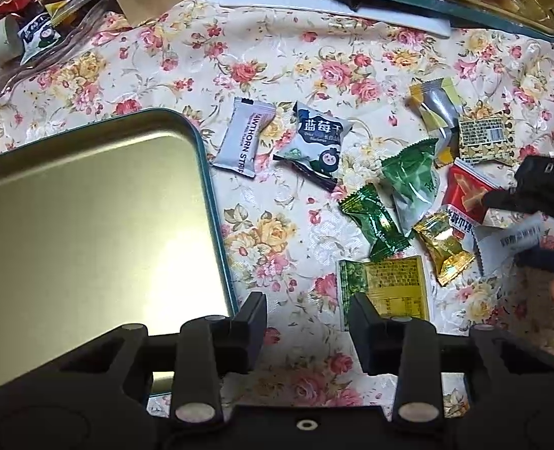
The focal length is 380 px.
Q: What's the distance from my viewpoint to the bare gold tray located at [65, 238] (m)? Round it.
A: Around 0.28 m.
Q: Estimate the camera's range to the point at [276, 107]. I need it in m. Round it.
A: The point at [276, 107] sits about 0.30 m away.
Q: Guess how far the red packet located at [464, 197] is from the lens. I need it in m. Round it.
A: The depth is 0.27 m.
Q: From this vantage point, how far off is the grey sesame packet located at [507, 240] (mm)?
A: That's 278 mm.
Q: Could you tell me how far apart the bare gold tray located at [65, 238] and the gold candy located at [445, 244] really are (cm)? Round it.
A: approx 30 cm
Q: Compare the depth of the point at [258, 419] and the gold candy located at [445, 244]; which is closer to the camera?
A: It's the point at [258, 419].
